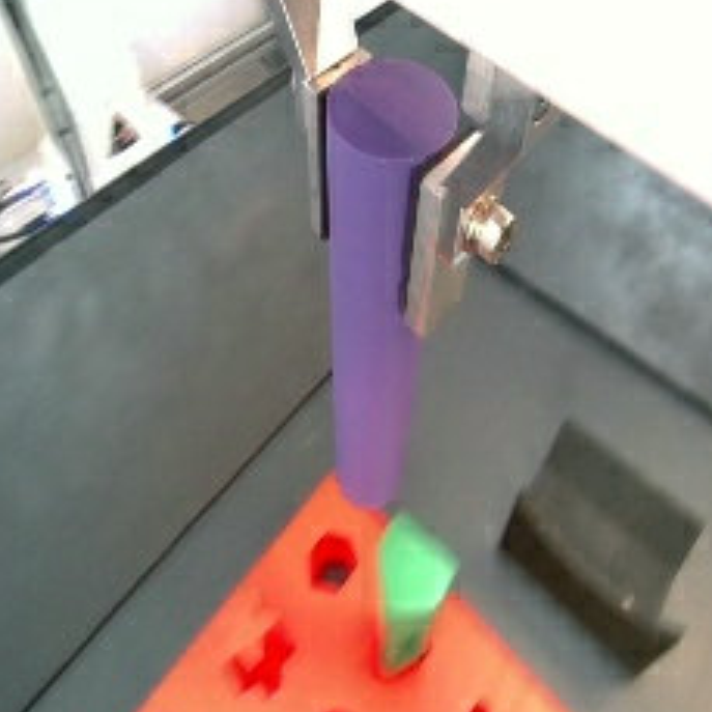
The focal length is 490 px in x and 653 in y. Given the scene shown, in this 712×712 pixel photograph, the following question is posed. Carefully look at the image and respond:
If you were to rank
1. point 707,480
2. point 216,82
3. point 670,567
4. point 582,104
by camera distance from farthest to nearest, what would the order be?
point 216,82, point 707,480, point 670,567, point 582,104

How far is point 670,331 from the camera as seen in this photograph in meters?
0.492

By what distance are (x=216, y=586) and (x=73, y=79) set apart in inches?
17.10

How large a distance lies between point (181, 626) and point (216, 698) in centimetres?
8.6

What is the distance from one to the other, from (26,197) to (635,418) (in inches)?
28.43

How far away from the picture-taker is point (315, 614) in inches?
13.77

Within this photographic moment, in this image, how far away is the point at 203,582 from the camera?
0.413m

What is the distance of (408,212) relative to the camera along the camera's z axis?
0.138 m

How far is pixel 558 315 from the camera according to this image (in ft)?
1.809

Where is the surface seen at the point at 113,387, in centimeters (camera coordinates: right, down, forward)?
(-20.1, 1.9, 40.0)

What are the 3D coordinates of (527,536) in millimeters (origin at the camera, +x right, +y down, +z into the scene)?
(134, 106, 382)

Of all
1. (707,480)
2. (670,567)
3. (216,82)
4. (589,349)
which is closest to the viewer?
(670,567)

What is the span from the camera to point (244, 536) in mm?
432

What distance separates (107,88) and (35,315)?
10.77 inches

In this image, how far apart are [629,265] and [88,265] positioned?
52.0 cm

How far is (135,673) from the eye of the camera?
379 millimetres

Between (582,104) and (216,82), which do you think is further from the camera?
(216,82)

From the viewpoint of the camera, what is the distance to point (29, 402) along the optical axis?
36.8 centimetres

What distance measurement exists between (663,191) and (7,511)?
631mm

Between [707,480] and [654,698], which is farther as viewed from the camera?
[707,480]

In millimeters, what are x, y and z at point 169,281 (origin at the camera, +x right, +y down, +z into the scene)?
(-164, -49, 426)

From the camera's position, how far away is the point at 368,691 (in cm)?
32.4

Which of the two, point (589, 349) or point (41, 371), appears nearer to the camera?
point (41, 371)
